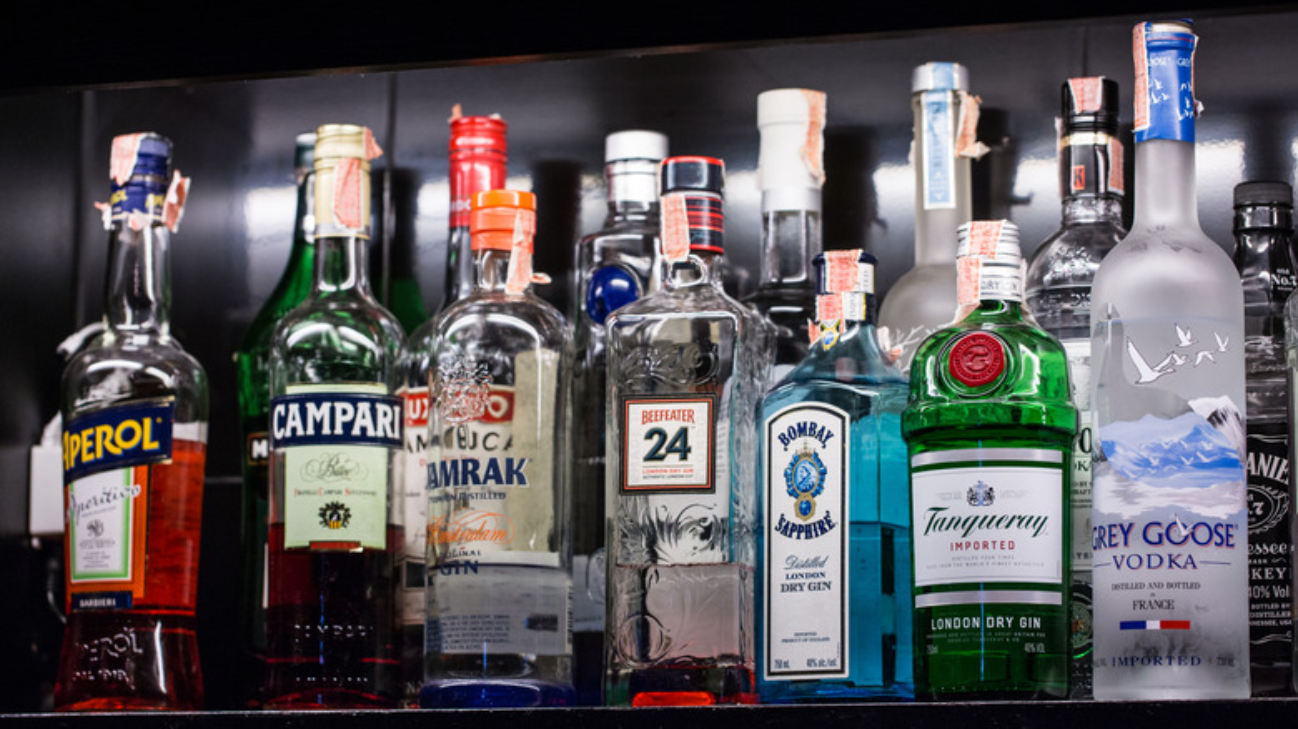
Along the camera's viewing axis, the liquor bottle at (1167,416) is 4.4 feet out.
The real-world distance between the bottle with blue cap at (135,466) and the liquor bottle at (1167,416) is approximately 1.8 feet.
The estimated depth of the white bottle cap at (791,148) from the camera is 5.1 feet.
